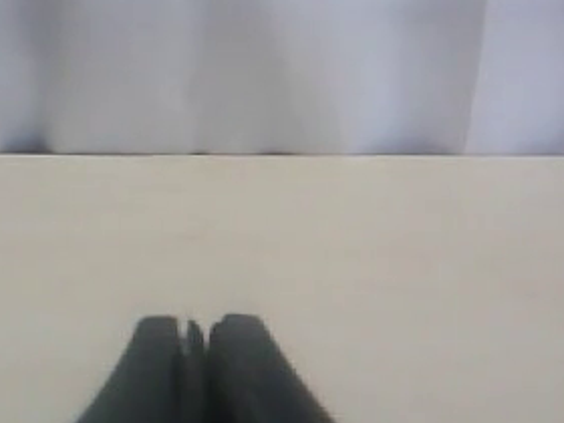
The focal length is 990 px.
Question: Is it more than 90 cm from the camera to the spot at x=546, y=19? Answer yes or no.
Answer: no

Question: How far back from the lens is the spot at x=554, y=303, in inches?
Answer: Close to 21.8 in.

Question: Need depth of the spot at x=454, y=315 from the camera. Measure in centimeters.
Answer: Maybe 53.6 cm.

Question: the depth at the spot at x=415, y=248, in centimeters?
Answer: It's roughly 59.8 cm from the lens.

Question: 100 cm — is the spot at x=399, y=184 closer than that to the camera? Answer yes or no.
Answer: yes

